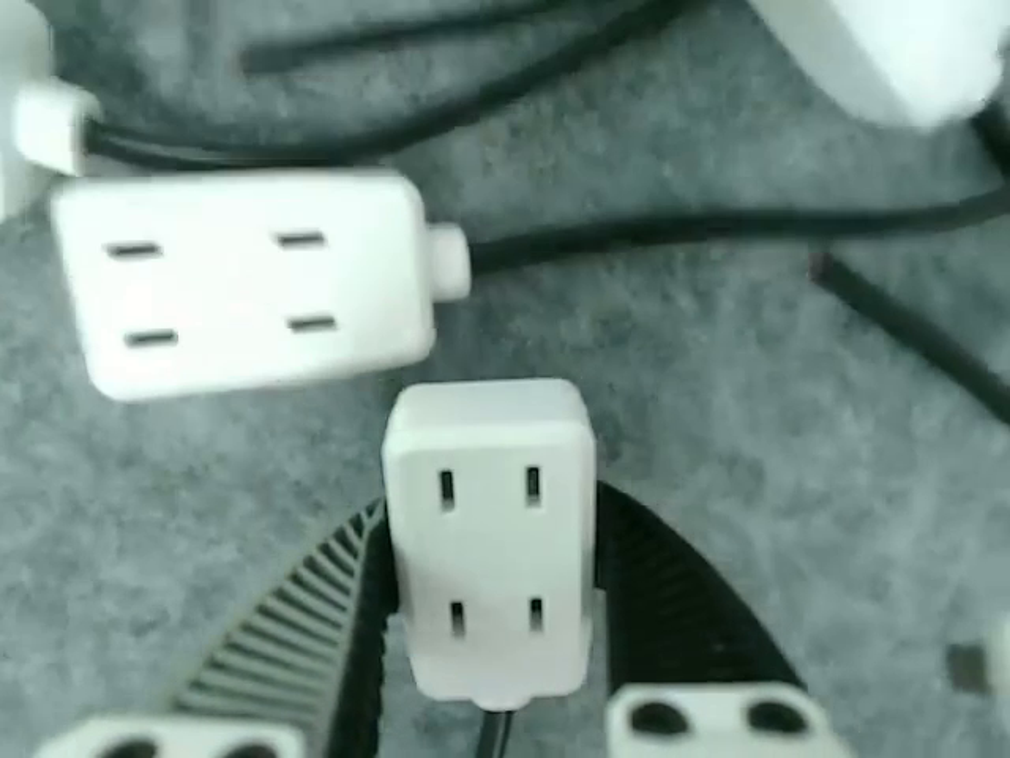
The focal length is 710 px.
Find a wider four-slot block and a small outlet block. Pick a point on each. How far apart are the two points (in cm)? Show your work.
Wider four-slot block: pixel (243, 302), depth ≈ 10.1 cm
Small outlet block: pixel (490, 544), depth ≈ 10.5 cm
Offset across the image ≈ 4.9 cm
Depth offset = 10.5 − 10.1 = 0.4 cm
Total distance = √(offset across the image² + depth offset²) = √(4.9² + 0.4²) = 4.9 cm
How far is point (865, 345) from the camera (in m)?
0.14
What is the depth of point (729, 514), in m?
0.14
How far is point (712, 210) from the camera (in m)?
0.13
